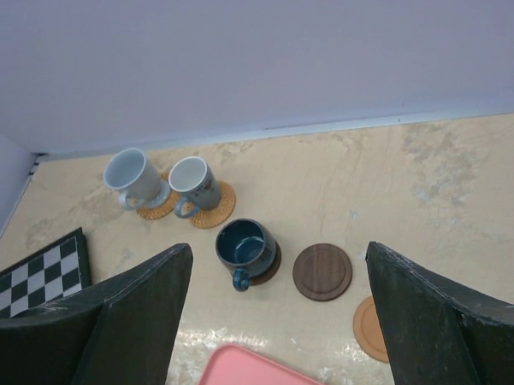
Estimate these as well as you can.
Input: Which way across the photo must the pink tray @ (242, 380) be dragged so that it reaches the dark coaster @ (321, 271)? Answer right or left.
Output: right
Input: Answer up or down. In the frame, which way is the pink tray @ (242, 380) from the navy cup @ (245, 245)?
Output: down
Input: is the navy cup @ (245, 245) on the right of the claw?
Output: no
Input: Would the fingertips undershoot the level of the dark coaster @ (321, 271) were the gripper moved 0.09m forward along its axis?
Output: yes
